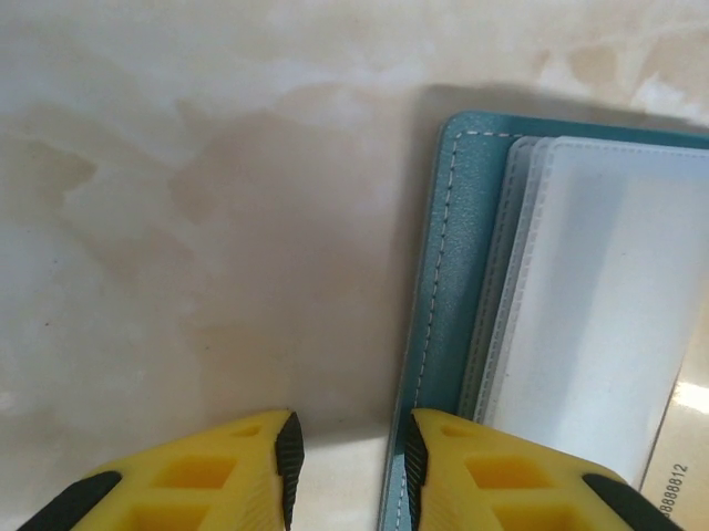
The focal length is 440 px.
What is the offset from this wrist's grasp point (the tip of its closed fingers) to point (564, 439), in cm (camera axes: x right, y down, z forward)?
(4.8, 0.4, 0.2)

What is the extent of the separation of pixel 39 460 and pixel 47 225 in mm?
47

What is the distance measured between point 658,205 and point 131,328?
10.2 cm

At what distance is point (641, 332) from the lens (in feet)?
0.298

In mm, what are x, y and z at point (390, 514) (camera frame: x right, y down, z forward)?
(10, 58, 103)

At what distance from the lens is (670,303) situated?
9.0 cm

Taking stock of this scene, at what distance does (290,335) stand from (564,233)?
0.055 meters

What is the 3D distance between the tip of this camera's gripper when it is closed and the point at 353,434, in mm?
3

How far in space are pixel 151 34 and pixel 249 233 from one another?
3.4cm

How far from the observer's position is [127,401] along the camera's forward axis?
0.083 m

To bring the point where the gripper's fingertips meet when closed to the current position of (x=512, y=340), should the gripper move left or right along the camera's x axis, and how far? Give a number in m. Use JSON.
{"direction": "right", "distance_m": 0.032}

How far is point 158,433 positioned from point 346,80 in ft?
0.250

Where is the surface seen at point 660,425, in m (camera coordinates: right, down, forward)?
(0.073, 0.037, 0.101)

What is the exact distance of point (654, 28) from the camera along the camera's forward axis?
8.1cm

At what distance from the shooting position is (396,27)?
7.2cm

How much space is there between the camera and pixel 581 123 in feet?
0.265

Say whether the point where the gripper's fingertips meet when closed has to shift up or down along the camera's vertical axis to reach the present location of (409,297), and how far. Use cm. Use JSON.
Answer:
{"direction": "up", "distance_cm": 2.9}

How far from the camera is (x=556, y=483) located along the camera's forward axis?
0.061 m

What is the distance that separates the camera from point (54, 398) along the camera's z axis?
81 mm

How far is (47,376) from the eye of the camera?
0.079 m

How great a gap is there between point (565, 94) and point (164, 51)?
0.233ft

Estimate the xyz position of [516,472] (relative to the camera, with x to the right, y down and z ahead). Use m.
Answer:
(0.027, 0.033, 0.069)
